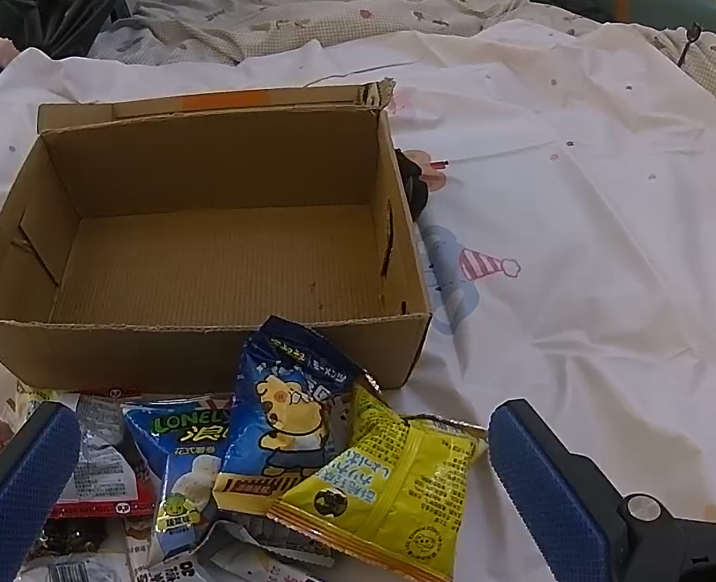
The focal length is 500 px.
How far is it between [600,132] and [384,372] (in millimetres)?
502

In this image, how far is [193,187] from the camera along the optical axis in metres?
0.392

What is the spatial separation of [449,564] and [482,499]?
0.057 meters

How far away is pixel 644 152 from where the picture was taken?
525 mm

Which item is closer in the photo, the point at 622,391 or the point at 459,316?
the point at 622,391

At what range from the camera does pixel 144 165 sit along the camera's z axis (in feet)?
1.198

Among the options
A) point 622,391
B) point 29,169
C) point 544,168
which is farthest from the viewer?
point 544,168

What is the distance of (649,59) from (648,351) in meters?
0.577

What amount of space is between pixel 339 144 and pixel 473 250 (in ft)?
0.464

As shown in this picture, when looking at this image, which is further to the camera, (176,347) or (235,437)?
(176,347)

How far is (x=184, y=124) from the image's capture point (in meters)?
0.340

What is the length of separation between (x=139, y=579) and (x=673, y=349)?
36.9cm

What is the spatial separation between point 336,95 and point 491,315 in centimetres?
30.0

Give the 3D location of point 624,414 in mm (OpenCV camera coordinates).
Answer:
(166, 76, 266)

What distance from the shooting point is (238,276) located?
37.8 centimetres

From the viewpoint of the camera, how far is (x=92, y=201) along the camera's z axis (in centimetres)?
38.7

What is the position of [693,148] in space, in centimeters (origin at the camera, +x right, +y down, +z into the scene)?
(45.1, -17.5, 52.1)

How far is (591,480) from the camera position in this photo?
0.078 m

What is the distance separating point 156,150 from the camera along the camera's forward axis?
1.167 ft

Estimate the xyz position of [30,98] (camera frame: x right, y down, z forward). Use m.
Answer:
(-0.458, -0.273, 0.549)

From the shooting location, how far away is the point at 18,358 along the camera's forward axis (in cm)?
26.3

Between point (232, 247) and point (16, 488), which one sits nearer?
point (16, 488)

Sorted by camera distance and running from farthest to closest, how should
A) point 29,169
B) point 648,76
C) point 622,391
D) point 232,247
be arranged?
point 648,76 → point 232,247 → point 29,169 → point 622,391
